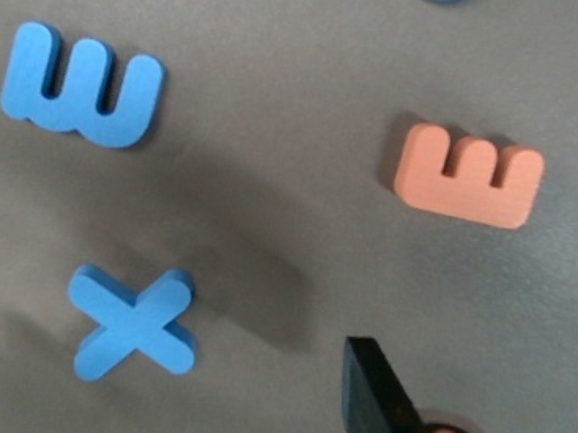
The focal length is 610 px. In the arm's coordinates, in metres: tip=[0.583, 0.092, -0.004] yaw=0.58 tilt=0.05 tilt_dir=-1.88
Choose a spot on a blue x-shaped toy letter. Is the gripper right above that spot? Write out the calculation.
Blue x-shaped toy letter: at (137, 323)
Where the gripper would land: (165, 364)
Gap right in the picture ≈ -0.006 m
Gap up in the picture ≈ 0.015 m
Picture right, in the arm's axes = (cos(yaw), sin(yaw)) = (cos(0.58), sin(0.58)) = (0.836, 0.548)
Picture up, in the arm's axes = (-sin(yaw), cos(yaw)) = (-0.548, 0.836)
Move = gap right × picture right + gap up × picture up = -0.006 × (0.836, 0.548) + 0.015 × (-0.548, 0.836) = (-0.013, 0.009) m
New position = tip + move = (0.583, 0.092) + (-0.013, 0.009) = (0.570, 0.101) m
Distance to move = √((-0.013)² + 0.009²) = 0.016 m
Lined up (within 0.02 m)? 0.016 < 0.02, so yes
